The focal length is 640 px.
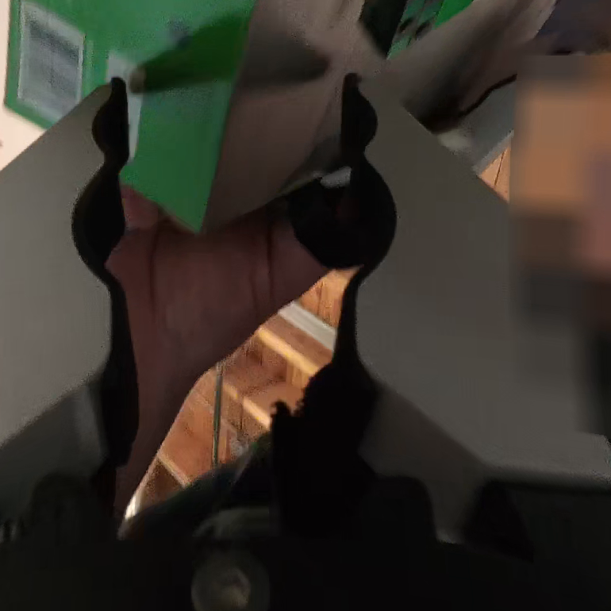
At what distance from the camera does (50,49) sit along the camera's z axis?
146 mm

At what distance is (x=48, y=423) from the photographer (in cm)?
6.8

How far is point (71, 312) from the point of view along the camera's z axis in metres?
0.078

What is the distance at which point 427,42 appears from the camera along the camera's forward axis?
6.46 inches

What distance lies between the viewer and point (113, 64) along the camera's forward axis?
13.8cm

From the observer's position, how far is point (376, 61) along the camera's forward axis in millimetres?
156

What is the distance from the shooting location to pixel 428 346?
79mm

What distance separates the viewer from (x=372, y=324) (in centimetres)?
8.0
